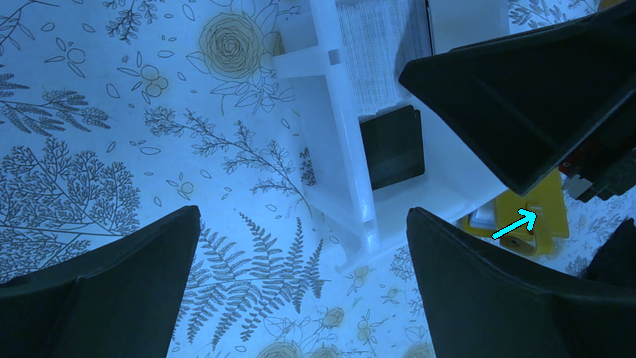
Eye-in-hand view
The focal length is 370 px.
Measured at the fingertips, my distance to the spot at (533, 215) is 26.0 cm.
